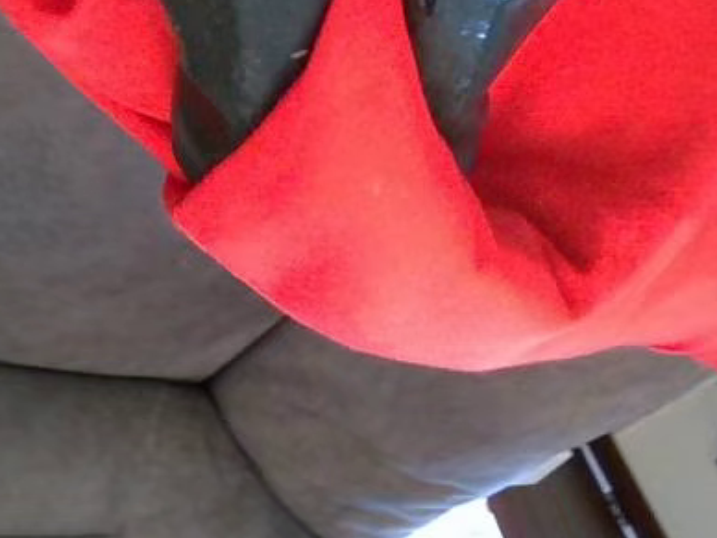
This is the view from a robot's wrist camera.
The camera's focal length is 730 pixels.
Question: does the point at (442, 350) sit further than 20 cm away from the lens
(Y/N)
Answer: N

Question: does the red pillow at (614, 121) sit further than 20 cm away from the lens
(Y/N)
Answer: N

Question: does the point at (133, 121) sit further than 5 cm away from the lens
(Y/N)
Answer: Y

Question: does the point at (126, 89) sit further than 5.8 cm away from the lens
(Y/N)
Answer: Y

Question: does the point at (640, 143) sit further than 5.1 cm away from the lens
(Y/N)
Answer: Y

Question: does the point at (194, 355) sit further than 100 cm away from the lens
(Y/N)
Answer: N

